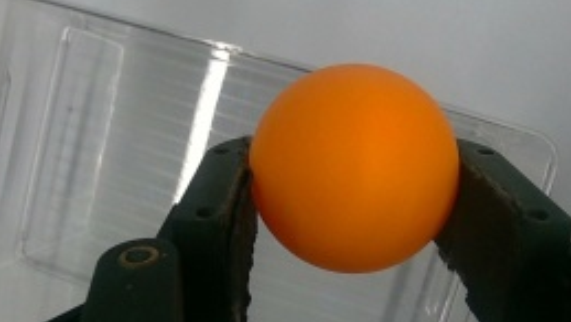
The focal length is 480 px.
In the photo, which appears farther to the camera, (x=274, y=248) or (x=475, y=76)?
(x=274, y=248)

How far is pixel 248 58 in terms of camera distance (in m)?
0.266

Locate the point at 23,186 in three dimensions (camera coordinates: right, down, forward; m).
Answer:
(-0.162, 0.016, 0.304)

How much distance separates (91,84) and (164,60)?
4.8 cm

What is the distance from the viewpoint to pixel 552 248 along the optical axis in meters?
0.062

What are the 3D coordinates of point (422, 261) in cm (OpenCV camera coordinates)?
(7.5, 5.5, 26.0)

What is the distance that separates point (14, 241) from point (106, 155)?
0.285 ft

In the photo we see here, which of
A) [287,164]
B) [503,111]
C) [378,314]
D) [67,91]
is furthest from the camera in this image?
[67,91]

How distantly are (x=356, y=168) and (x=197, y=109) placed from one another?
0.699ft

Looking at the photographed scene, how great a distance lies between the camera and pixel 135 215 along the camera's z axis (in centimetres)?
29.0

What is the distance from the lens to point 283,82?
0.263m

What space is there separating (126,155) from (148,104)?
33 mm

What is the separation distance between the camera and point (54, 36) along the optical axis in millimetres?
289

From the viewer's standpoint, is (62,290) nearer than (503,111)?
No

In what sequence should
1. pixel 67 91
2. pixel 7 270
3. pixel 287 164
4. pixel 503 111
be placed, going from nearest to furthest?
pixel 287 164 → pixel 503 111 → pixel 67 91 → pixel 7 270

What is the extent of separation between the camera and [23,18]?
11.51 inches

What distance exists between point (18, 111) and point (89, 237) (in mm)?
88

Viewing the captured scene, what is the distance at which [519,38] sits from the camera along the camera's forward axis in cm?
23.9

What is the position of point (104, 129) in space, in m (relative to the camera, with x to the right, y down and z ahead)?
(-0.107, -0.019, 0.287)

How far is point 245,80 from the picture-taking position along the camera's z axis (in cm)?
26.7

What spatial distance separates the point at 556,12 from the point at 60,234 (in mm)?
309

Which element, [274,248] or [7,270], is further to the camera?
[7,270]

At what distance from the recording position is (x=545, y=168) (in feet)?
0.799
